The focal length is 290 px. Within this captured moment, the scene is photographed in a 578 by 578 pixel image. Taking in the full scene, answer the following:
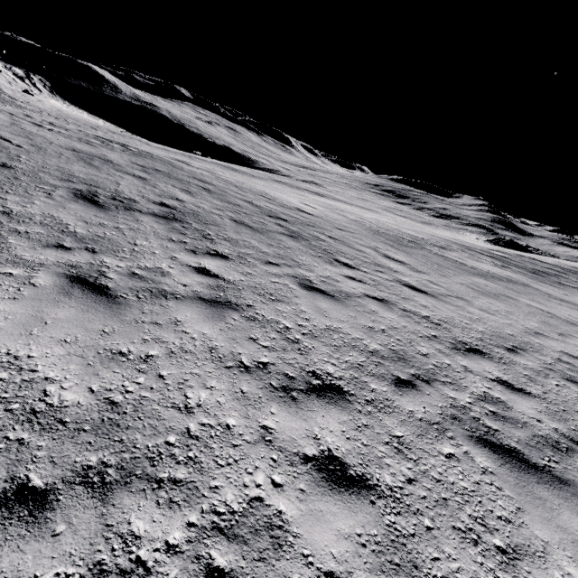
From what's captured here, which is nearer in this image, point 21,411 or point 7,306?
point 21,411

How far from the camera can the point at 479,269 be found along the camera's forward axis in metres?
16.0

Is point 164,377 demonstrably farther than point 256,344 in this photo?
No

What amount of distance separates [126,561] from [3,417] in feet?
4.80

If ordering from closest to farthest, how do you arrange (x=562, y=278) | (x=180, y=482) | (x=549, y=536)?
(x=180, y=482) < (x=549, y=536) < (x=562, y=278)

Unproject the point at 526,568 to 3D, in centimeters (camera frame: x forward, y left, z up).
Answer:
(231, -190, -224)

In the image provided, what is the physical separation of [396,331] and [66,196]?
7.89 metres

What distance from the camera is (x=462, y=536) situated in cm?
241

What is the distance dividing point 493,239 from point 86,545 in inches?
3145

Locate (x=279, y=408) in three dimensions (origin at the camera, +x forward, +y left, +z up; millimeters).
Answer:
(3090, 101, -1279)

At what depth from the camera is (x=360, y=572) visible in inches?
78.5

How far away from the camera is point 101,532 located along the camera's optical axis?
1793mm

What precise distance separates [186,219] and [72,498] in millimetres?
7027

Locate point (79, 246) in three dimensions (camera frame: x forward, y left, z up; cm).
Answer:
(498, 361, 74)

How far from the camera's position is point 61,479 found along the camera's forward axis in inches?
77.8

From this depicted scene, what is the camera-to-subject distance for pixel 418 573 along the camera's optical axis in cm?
208

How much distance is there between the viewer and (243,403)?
3012 millimetres

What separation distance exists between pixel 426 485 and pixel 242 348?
246cm

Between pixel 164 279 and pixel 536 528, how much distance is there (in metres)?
5.42

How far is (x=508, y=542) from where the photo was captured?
2.47m

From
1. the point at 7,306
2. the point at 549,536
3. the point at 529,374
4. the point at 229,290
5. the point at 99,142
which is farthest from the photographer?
the point at 99,142

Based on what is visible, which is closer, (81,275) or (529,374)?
(81,275)

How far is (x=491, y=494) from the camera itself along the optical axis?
286cm
